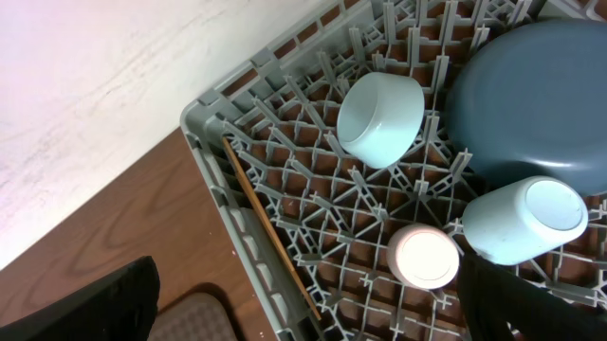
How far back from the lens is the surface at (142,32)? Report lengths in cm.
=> 40.3 cm from the camera.
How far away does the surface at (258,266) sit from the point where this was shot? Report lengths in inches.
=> 14.3 in or so.
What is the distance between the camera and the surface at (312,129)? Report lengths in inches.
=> About 18.5 in from the camera.
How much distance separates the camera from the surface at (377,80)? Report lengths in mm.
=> Close to 348 mm.
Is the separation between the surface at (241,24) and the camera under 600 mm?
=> yes
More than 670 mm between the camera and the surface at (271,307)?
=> no
